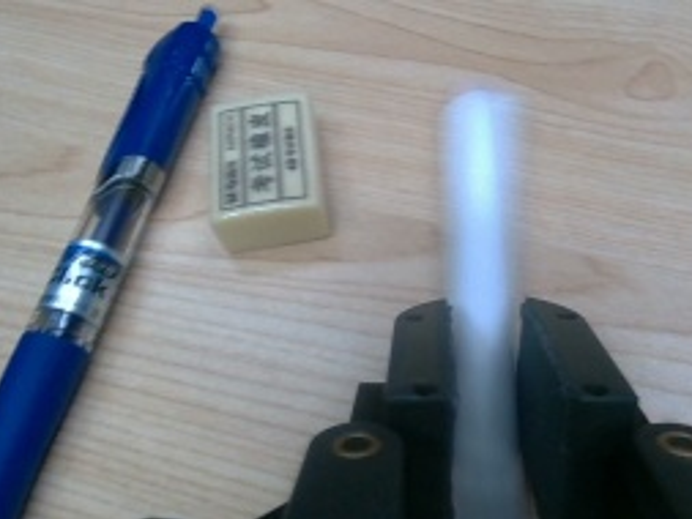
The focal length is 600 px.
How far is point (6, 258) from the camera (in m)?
0.129
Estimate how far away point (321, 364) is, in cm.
11.6
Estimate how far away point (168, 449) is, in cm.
11.0
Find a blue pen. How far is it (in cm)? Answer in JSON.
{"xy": [75, 307], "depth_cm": 11.3}
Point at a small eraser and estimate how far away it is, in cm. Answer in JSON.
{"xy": [272, 170], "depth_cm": 12.2}
